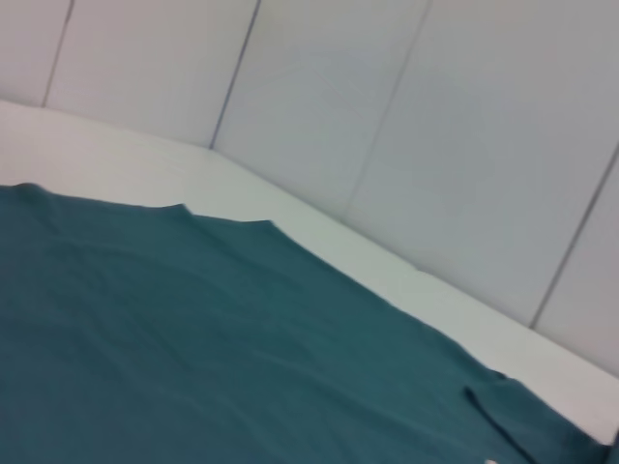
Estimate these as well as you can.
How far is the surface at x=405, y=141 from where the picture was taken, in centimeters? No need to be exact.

The z-distance from the camera to the surface at x=405, y=141 is 106 cm.

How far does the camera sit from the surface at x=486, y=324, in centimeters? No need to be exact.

The range from the camera to the surface at x=486, y=324 is 82 cm.

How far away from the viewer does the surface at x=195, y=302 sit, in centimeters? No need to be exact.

From the viewpoint of this photo, the surface at x=195, y=302 is 49 cm away.

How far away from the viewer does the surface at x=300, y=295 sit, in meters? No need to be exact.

Along the camera's viewing axis, the surface at x=300, y=295 is 0.61 m out.

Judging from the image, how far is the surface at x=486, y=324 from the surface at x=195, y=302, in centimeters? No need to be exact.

As the crow flies, the surface at x=486, y=324 to the surface at x=195, y=302 is 48 cm.

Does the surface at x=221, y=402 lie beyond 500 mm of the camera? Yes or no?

no

